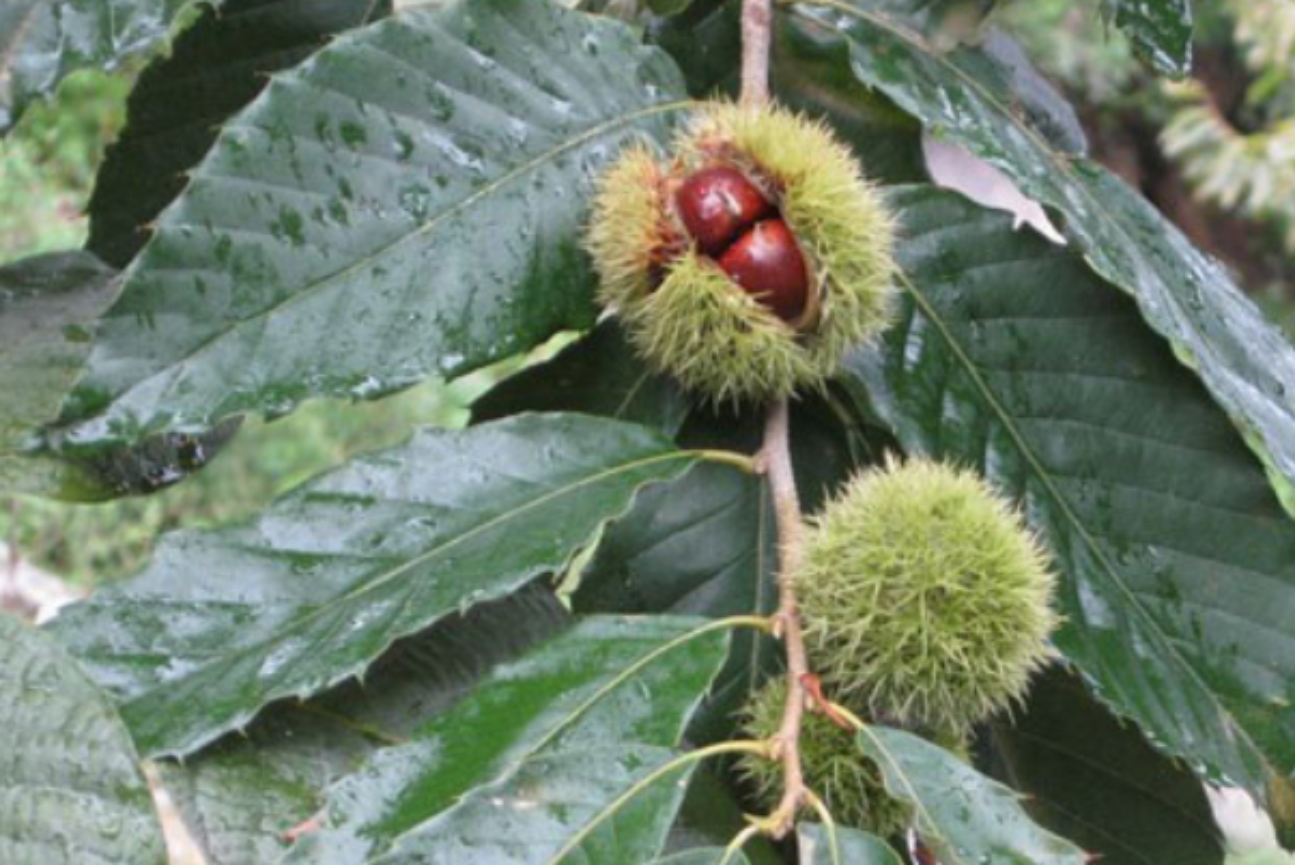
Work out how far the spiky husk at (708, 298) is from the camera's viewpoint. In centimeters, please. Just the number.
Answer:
67.2
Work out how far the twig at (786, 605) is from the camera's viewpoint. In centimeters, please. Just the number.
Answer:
64.6
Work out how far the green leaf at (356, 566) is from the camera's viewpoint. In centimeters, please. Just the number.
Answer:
62.6
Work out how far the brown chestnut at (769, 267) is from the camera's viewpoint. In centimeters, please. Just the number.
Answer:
68.4
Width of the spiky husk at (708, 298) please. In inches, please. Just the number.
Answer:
3.0
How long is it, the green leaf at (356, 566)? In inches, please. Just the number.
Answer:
5.8
